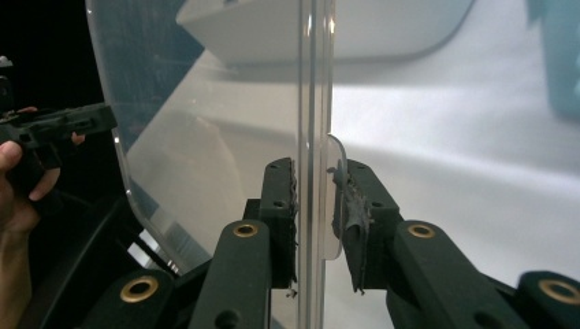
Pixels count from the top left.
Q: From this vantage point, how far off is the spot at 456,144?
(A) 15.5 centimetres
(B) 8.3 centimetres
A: (A) 15.5 centimetres
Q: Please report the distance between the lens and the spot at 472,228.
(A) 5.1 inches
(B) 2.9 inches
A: (A) 5.1 inches
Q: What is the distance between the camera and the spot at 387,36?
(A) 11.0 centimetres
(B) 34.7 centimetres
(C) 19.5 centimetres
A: (C) 19.5 centimetres
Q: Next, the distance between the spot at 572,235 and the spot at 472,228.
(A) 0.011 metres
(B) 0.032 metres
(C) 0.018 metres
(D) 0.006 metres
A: (B) 0.032 metres
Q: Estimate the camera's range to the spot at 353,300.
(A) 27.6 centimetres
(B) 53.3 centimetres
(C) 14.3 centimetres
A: (C) 14.3 centimetres
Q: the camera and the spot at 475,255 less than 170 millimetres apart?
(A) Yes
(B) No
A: (A) Yes
